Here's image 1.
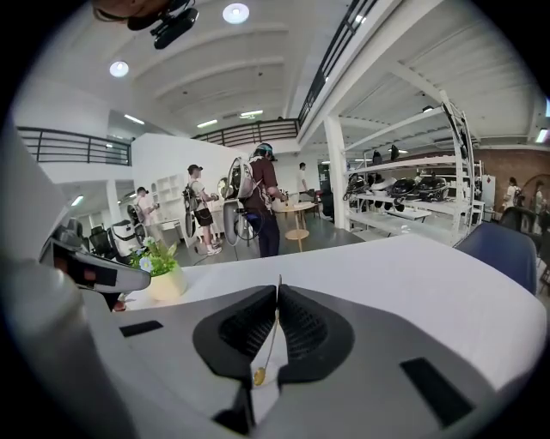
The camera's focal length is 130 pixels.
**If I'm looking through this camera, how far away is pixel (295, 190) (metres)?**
about 7.63 meters

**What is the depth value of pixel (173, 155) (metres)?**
about 3.67 meters

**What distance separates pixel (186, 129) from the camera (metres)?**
about 8.22 meters

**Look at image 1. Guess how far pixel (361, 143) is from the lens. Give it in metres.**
about 2.01 meters

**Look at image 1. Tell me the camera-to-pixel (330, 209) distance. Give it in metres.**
about 4.84 meters

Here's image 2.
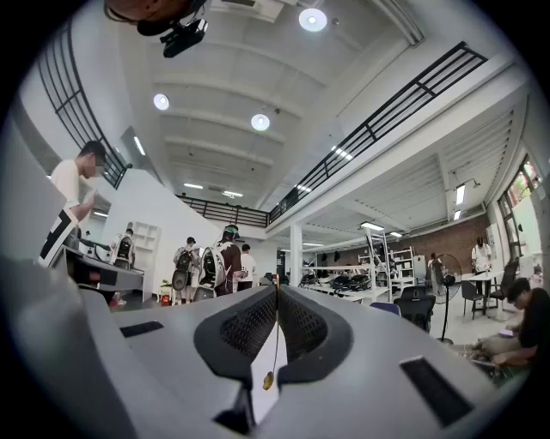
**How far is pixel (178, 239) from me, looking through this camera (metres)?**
about 4.07 meters

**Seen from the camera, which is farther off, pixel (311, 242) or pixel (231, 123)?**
pixel (311, 242)

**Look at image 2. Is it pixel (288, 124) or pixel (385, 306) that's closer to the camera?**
pixel (385, 306)

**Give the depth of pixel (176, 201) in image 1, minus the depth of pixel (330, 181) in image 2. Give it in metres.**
1.04 meters

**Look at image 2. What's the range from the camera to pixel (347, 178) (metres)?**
about 2.63 meters

